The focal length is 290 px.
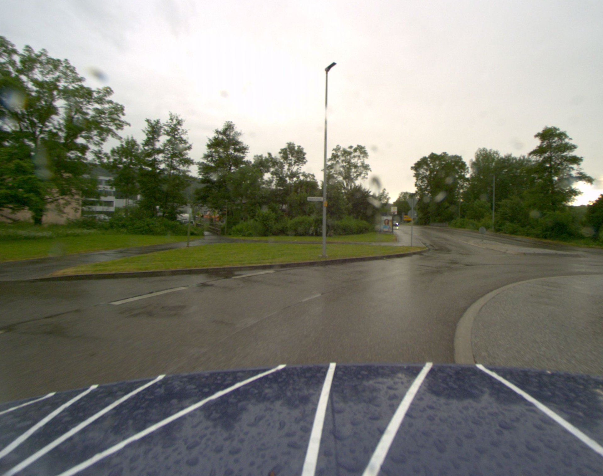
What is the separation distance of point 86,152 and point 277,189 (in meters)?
25.7

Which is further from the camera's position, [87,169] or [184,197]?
[184,197]

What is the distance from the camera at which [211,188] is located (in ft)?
142

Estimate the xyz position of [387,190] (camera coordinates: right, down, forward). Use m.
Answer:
(15.72, -8.46, 49.19)

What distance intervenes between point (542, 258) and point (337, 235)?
2042cm

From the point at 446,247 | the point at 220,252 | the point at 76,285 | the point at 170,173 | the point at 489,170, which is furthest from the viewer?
the point at 489,170

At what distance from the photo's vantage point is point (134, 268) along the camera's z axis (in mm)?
10578

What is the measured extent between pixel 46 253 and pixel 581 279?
72.5 ft

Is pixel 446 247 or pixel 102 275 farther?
pixel 446 247

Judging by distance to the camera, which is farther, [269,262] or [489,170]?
[489,170]

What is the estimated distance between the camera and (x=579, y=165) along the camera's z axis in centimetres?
2507

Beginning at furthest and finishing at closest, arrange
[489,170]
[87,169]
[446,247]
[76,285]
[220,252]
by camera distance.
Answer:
1. [489,170]
2. [87,169]
3. [446,247]
4. [220,252]
5. [76,285]

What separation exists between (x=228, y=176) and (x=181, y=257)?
22731mm

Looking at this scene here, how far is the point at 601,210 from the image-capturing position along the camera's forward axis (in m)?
24.2

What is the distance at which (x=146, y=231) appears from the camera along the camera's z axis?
28.3 meters

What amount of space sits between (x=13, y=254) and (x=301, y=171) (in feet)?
131

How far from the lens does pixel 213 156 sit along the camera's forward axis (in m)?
43.1

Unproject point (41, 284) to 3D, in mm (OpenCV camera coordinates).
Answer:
(-7204, 1272, 9054)

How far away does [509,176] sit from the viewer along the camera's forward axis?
5614 centimetres

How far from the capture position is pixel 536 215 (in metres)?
30.8

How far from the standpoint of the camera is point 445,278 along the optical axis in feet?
29.1

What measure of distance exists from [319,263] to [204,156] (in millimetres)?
37089

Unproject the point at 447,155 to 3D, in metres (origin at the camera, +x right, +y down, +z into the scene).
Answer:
(36.07, -20.24, 65.30)
